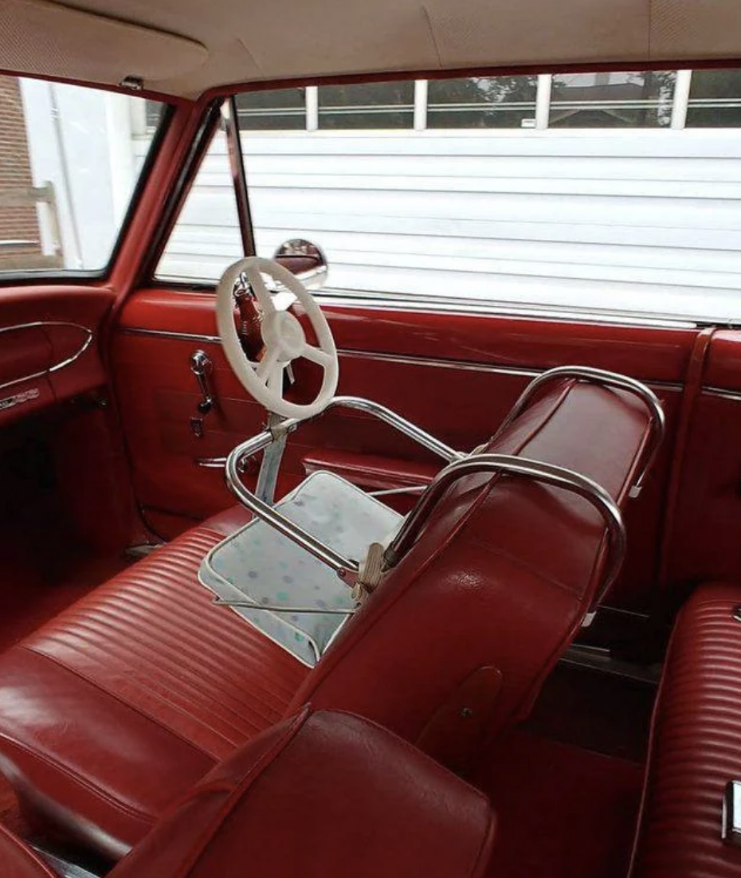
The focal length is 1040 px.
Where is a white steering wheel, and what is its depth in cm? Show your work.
Pixel: (276, 337)
Opposite edges: (239, 260), (312, 416)
Size in pixels = √((312 − 239)² + (416 − 260)²) = 172 px
True size ≈ 25.4 cm
Distance = focal length × true size ÷ size in pixels = 1040 × 25.4 ÷ 172 = 153.6 cm
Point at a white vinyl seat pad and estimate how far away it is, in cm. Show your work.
Pixel: (295, 568)
Opposite edges: (246, 619), (363, 492)
Size in pixels = √((363 − 246)² + (619 − 492)²) = 173 px
True size ≈ 26.1 cm
Distance = focal length × true size ÷ size in pixels = 1040 × 26.1 ÷ 173 = 156.9 cm
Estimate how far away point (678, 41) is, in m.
1.48
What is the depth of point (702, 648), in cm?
142.5
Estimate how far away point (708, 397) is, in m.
1.60
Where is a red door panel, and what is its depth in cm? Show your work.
Pixel: (375, 369)
Opposite edges: (120, 399), (678, 399)
Size in pixels = 678 − 120 = 558 px
True size ≈ 98.9 cm
Distance = focal length × true size ÷ size in pixels = 1040 × 98.9 ÷ 558 = 184.3 cm
